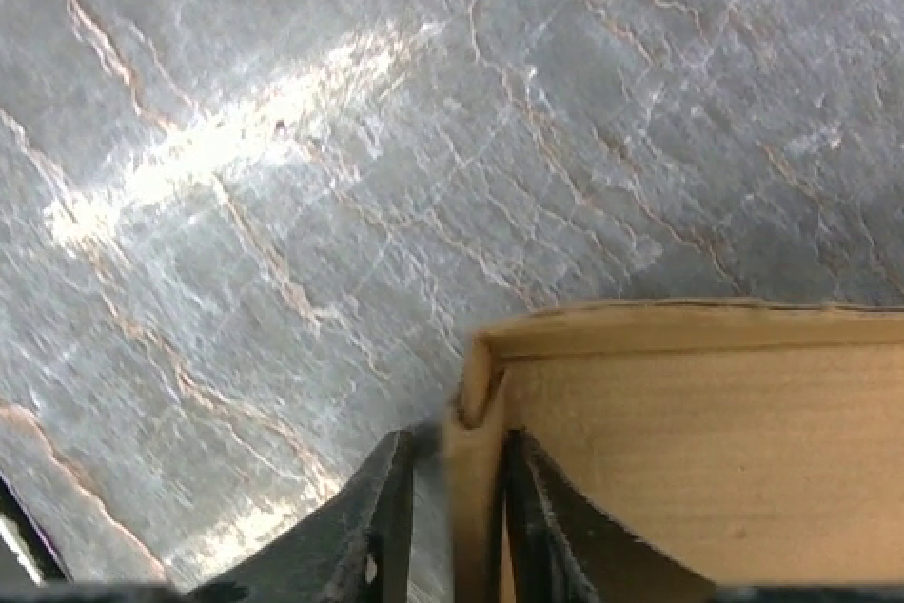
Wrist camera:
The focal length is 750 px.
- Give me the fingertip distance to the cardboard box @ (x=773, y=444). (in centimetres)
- 6.6 cm
